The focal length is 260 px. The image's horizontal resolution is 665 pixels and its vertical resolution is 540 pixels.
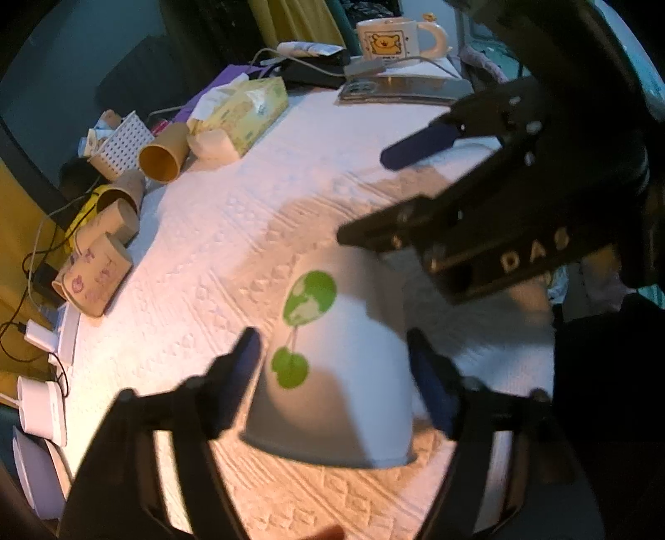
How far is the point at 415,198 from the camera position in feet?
0.27

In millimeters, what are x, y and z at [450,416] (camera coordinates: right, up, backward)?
(36, -45, -61)

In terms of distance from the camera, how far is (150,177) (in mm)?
282

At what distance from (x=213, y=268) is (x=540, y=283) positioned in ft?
0.78

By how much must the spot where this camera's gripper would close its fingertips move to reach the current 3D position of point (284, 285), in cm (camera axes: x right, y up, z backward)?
(-3.0, 2.4, -3.4)

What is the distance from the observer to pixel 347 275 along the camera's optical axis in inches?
3.55

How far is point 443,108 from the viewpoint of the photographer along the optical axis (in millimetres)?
215

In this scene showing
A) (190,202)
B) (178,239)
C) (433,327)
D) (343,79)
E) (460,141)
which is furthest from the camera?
(343,79)

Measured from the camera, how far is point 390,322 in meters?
0.09

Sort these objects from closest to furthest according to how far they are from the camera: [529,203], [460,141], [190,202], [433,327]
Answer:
[529,203], [433,327], [460,141], [190,202]

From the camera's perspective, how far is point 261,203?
210 mm

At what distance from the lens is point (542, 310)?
0.362 feet

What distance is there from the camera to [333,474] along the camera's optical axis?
0.10 metres

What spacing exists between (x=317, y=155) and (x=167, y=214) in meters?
0.19

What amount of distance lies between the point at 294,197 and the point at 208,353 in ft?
0.45

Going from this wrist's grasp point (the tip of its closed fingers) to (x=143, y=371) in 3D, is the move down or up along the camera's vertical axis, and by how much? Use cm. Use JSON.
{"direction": "down", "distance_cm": 5.3}

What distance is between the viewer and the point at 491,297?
0.12m

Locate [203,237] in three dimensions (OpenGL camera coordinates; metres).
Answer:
(-0.116, 0.029, -0.211)

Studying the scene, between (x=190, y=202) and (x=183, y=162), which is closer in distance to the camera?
(x=190, y=202)

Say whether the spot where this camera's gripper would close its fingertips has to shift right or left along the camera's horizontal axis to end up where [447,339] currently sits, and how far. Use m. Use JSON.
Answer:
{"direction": "right", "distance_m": 0.063}

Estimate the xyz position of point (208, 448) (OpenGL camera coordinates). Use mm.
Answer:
(-31, -46, -47)

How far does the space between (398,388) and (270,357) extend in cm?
4.4

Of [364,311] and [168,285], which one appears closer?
[364,311]

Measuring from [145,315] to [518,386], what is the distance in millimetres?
288

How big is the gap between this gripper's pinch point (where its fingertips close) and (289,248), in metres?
0.07

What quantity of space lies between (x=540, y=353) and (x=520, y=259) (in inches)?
3.94

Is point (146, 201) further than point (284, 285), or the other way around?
point (146, 201)
